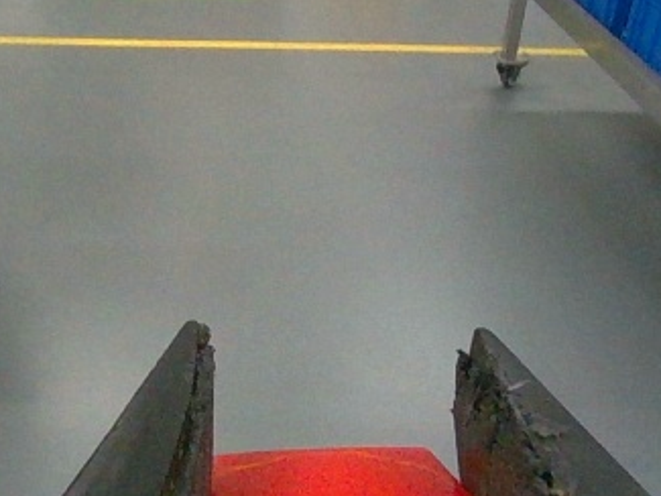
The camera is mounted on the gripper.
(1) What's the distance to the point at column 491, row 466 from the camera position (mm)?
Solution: It's roughly 86 mm from the lens.
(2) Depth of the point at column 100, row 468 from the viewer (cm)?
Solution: Close to 7.2 cm.
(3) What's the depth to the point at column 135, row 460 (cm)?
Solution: The point at column 135, row 460 sits about 7.2 cm away.
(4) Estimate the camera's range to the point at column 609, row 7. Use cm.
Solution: Depth: 198.1 cm.
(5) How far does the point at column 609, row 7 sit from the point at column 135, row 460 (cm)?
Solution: Looks like 211.4 cm.
